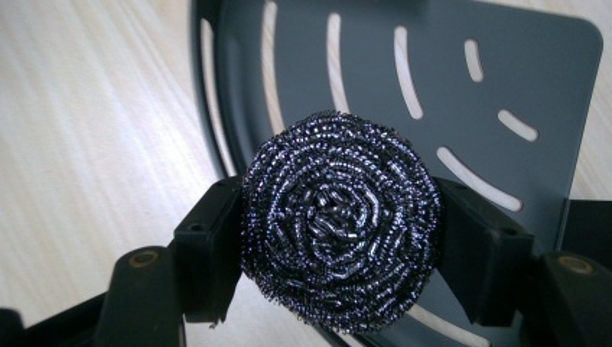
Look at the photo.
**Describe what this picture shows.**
A gripper's black fingers hold a shiny metal scourer above a dark grey slotted tray on a pale wood-grain surface.

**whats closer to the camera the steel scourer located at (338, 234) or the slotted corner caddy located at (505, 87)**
The steel scourer, by the look of it.

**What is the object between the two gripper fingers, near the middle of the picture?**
It is a round scourer made of coiled metal strands.

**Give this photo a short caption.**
Metal scourer held over a slotted tray

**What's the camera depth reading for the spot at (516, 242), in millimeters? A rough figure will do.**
About 62 millimetres.

